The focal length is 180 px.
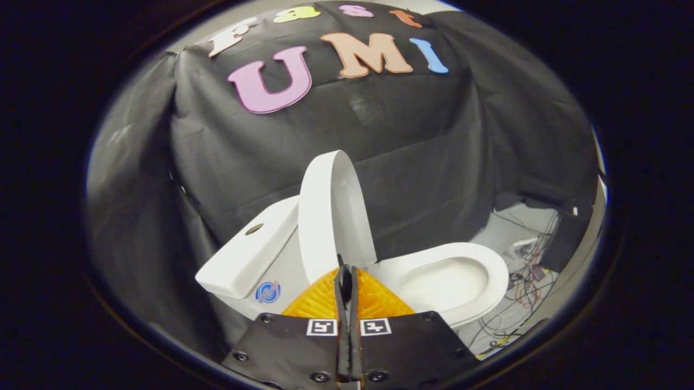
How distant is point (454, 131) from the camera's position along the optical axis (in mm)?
717

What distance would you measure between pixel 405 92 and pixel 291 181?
60.6 centimetres

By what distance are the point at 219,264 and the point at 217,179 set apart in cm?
43.0

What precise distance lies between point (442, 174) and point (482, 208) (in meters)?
0.43

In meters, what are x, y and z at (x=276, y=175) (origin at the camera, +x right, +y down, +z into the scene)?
(-0.257, -0.104, 0.565)

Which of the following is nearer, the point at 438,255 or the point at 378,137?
the point at 438,255

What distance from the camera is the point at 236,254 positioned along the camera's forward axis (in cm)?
23.2

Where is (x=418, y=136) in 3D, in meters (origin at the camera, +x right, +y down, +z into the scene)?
(0.285, -0.319, 0.664)

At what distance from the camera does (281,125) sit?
51.3 centimetres

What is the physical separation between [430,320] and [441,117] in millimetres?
879

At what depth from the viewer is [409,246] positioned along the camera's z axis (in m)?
0.81

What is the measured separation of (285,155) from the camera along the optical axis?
0.55 metres

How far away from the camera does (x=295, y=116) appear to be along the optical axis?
0.51m

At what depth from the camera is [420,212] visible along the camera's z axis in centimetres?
77.0

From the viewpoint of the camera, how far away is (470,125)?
730 millimetres

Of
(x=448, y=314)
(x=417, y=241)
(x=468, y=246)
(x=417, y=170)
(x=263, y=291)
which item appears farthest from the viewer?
(x=417, y=241)

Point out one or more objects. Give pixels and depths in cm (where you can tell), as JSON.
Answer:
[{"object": "toilet lid", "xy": [331, 210]}, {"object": "small round blue sticker", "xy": [267, 292], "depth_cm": 20.6}, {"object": "tank", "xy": [246, 254], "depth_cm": 21.8}, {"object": "round button", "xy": [254, 228], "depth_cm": 33.6}, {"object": "dark box", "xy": [564, 238]}]

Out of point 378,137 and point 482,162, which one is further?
point 482,162
